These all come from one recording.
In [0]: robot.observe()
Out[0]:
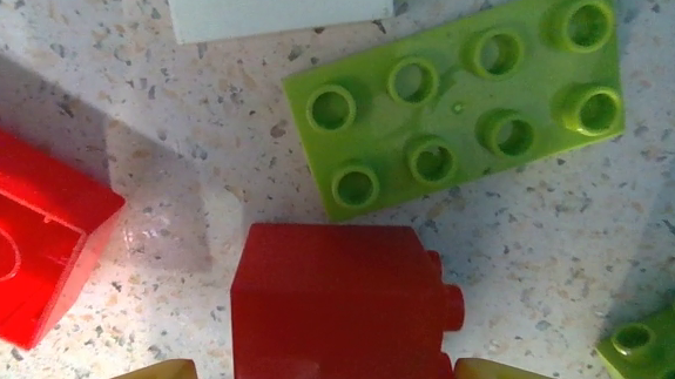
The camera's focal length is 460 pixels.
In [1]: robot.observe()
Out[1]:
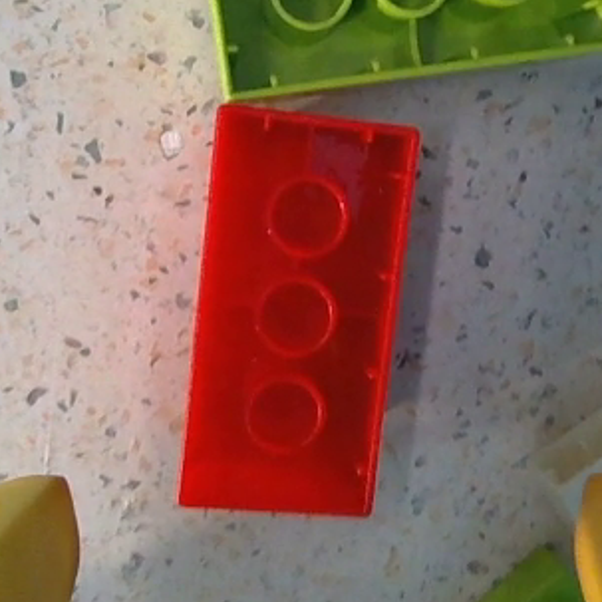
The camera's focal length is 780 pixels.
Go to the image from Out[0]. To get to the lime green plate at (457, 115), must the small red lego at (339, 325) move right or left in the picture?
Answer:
right
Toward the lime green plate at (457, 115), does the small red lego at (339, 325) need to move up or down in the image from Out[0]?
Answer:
up
